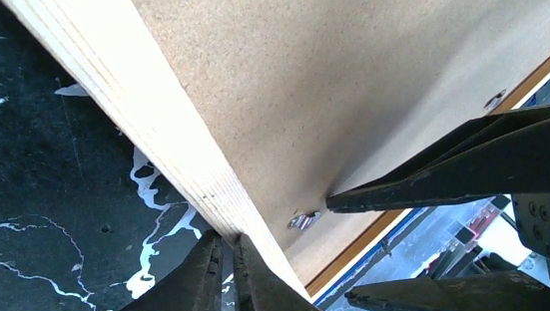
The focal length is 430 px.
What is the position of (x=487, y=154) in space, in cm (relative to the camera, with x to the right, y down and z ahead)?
(6.6, 0.0, 14.1)

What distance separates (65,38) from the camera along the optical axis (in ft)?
0.237

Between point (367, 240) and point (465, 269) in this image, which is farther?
point (465, 269)

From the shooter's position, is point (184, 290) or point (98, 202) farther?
point (98, 202)

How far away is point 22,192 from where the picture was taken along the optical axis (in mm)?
96

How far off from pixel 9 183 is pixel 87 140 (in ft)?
0.065

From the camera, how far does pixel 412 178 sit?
164 mm

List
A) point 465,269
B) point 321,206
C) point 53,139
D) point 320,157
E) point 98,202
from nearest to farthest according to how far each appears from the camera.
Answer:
point 53,139
point 98,202
point 320,157
point 321,206
point 465,269

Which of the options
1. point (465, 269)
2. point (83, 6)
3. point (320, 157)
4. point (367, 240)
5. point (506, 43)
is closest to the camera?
point (83, 6)

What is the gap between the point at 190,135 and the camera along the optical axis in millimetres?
103

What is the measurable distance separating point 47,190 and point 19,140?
1.8cm

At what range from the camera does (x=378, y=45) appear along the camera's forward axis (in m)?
0.148

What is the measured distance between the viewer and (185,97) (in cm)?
9.7

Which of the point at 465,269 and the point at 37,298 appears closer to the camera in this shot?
the point at 37,298

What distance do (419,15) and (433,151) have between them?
0.058 meters

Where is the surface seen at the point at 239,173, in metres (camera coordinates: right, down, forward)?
(-0.012, 0.006, 0.141)

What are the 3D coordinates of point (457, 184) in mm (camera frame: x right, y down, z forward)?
(61, 10, 152)

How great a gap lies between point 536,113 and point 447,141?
4.0cm

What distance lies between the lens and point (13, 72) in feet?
0.257

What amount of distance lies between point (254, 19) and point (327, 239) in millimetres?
174

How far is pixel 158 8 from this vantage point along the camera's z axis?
0.276 feet

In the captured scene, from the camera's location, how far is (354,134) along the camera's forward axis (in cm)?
18.1

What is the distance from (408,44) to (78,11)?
0.122 metres
